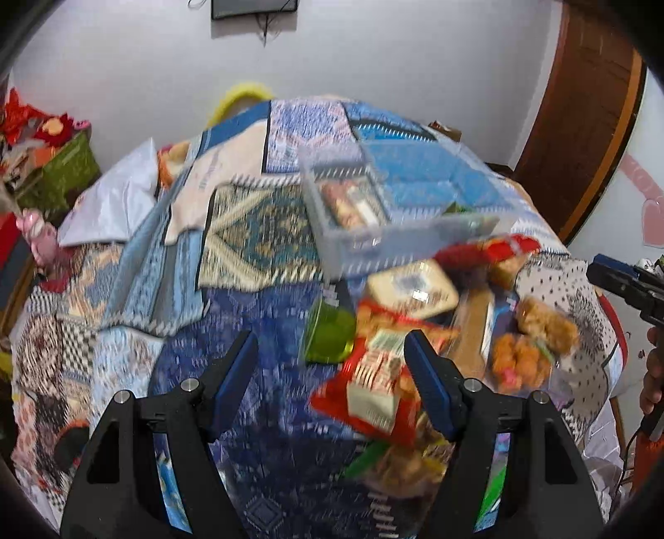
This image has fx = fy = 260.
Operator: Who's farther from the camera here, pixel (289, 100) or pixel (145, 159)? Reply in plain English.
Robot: Pixel (145, 159) is the more distant one.
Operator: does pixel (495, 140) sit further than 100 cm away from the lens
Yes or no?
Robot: yes
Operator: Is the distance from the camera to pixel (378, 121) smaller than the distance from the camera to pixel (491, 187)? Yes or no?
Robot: no
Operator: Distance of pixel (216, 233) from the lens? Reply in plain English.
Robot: I'd say 30.3 cm.
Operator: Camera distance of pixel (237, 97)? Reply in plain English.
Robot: About 101.6 cm.
